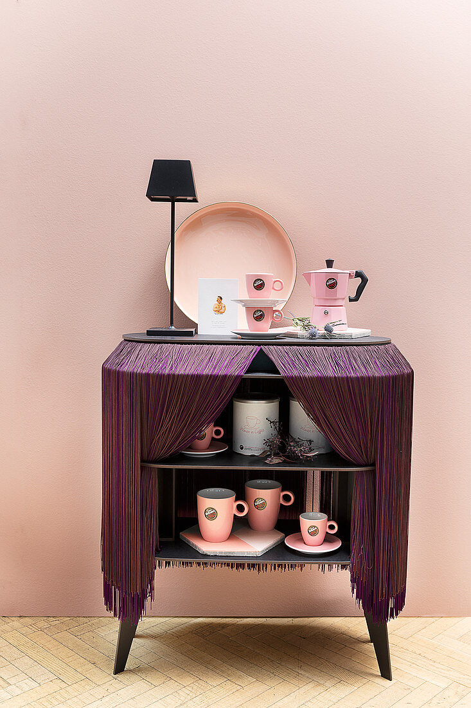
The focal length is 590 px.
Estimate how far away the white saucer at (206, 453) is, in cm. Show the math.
Opposite edges: (185, 456), (226, 444)
Real size ≈ 12.3 cm
Apparent size = sqrt((226 - 185)^2 + (456 - 444)^2) = 43 px
Depth = focal length * real size / apparent size = 590 * 12.3 / 43 = 168.8 cm
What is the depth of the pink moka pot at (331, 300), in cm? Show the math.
Opposite edges: (333, 260), (333, 330)
Real size ≈ 20.0 cm
Apparent size = 330 - 260 = 70 px
Depth = focal length * real size / apparent size = 590 * 20.0 / 70 = 168.6 cm
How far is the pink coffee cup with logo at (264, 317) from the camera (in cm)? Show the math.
Opposite edges: (246, 318), (283, 318)
Real size ≈ 10.3 cm
Apparent size = 283 - 246 = 37 px
Depth = focal length * real size / apparent size = 590 * 10.3 / 37 = 164.2 cm
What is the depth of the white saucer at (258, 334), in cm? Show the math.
Opposite edges: (232, 333), (285, 333)
Real size ≈ 14.5 cm
Apparent size = 285 - 232 = 53 px
Depth = focal length * real size / apparent size = 590 * 14.5 / 53 = 161.4 cm
